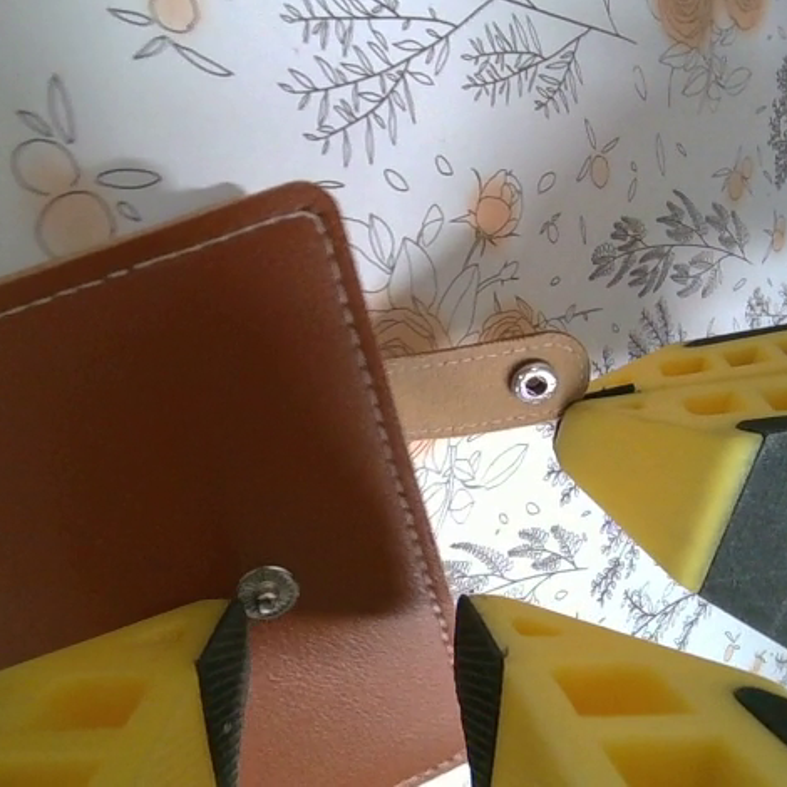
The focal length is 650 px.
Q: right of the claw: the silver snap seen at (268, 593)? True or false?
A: False
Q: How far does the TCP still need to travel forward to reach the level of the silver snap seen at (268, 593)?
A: The silver snap seen at (268, 593) is 0.2 inches ahead.
